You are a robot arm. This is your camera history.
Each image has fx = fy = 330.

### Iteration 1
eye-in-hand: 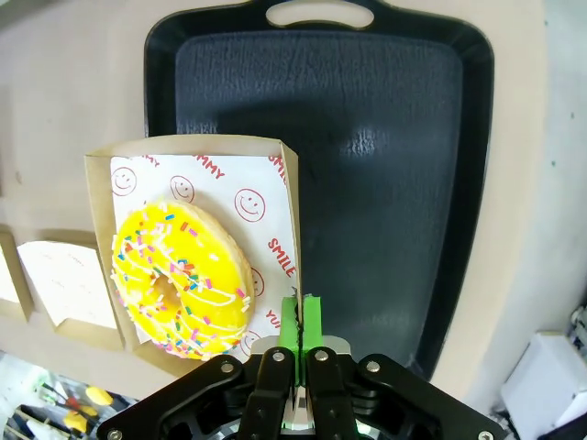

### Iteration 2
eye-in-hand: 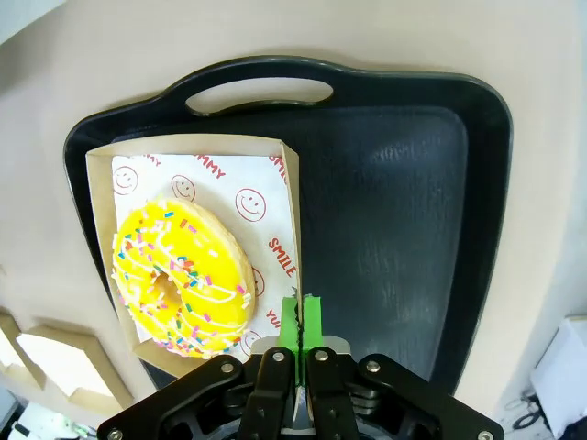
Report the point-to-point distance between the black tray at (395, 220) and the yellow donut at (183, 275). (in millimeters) That's roughly 133 mm.
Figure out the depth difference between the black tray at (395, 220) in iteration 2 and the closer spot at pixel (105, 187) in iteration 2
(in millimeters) Approximately 33 mm.
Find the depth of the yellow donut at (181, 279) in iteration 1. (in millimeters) It's 150 mm away.
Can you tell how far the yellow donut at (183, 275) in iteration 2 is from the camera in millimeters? Estimated at 157 mm.
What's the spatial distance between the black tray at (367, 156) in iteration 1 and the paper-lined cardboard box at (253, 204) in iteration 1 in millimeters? Around 156 mm, point to point.
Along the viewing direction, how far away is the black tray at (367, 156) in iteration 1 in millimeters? That's 273 mm.
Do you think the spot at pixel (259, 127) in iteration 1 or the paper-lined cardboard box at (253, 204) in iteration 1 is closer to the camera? The paper-lined cardboard box at (253, 204) in iteration 1 is the nearer one.
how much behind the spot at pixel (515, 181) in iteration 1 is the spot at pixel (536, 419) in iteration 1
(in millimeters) The spot at pixel (536, 419) in iteration 1 sits 915 mm further back.
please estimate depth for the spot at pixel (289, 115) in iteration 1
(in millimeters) That's 265 mm.
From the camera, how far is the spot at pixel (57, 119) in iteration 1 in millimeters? It's 275 mm away.
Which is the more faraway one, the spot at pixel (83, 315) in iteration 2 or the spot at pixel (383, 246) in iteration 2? I think the spot at pixel (83, 315) in iteration 2.
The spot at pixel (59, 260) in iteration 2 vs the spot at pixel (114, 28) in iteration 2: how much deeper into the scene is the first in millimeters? The spot at pixel (59, 260) in iteration 2 is 94 mm farther back.
